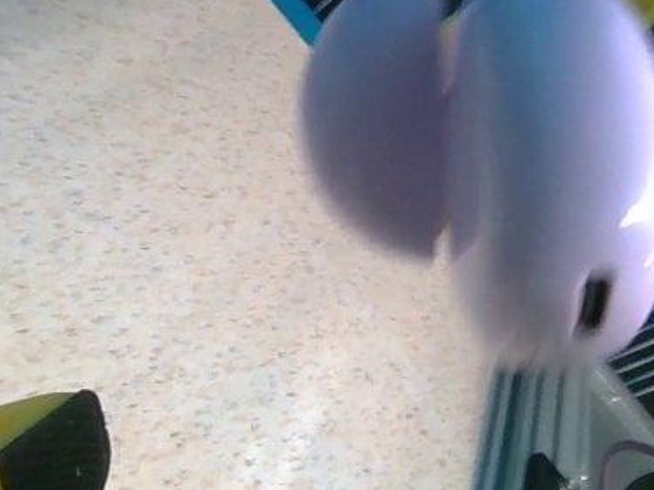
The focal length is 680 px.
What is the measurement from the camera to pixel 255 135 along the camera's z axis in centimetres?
47.8

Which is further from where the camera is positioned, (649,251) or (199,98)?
(199,98)

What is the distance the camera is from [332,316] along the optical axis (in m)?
0.449

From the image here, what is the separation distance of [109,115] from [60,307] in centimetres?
12.4

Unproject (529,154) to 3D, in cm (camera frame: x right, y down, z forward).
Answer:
(1.9, -0.9, 6.2)

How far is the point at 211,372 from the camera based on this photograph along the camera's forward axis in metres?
0.362

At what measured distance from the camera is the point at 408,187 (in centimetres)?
8.3

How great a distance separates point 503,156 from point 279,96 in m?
0.472

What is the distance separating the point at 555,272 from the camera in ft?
0.207

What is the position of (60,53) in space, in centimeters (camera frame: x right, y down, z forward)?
(-15.0, -10.8, 38.5)

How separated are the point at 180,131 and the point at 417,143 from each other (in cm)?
36.6

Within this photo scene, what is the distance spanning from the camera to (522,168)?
0.207 ft

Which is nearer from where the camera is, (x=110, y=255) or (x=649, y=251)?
(x=649, y=251)

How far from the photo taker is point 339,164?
0.273ft

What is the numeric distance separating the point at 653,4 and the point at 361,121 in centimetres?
6.1

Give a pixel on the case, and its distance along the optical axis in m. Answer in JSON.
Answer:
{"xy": [524, 166], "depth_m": 0.063}

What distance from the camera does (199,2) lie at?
0.503m

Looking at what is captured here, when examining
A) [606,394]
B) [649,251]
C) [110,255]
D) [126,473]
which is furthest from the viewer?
[606,394]
